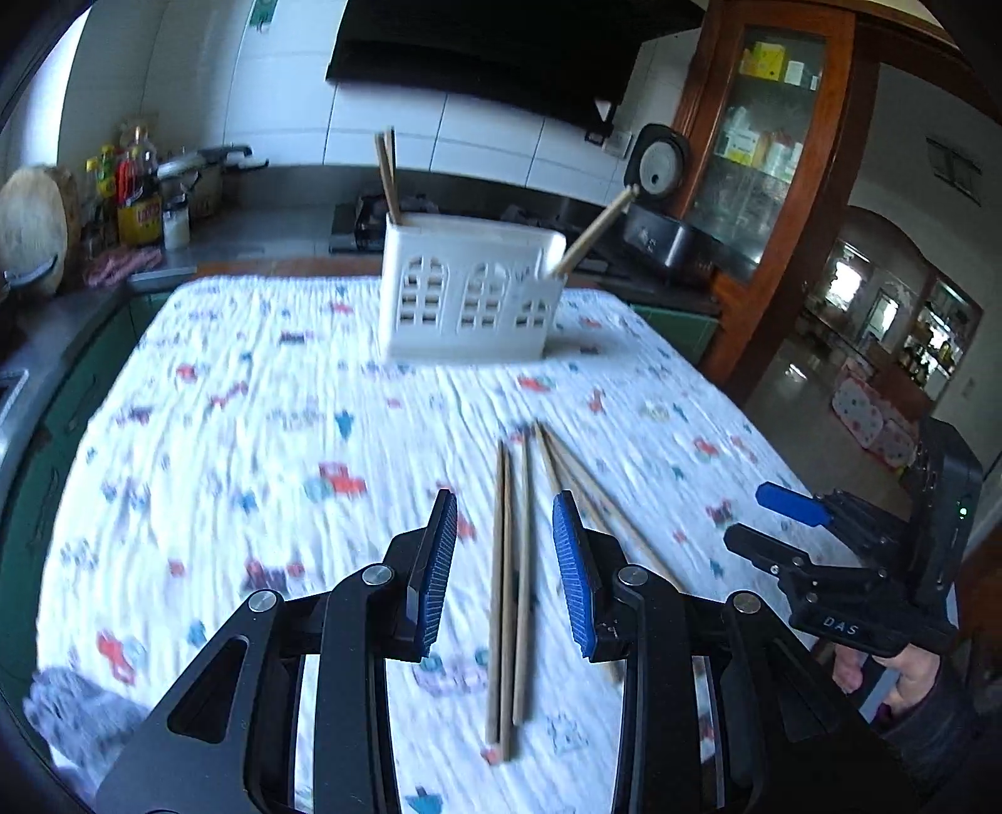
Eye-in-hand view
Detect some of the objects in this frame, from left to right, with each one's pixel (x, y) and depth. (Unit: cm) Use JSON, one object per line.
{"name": "white plastic basket", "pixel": [453, 288], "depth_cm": 35.3}
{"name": "wooden chopstick", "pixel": [493, 731], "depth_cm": 15.1}
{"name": "wooden chopstick", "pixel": [508, 608], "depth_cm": 21.5}
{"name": "wooden chopstick", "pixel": [524, 595], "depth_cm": 22.3}
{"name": "wooden chopstick", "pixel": [562, 453], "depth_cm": 33.8}
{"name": "wooden chopstick", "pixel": [609, 216], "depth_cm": 31.1}
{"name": "wooden chopstick", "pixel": [612, 670], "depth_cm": 19.0}
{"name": "black rice cooker", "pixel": [671, 248], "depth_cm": 99.5}
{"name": "yellow box", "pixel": [743, 144], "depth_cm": 92.1}

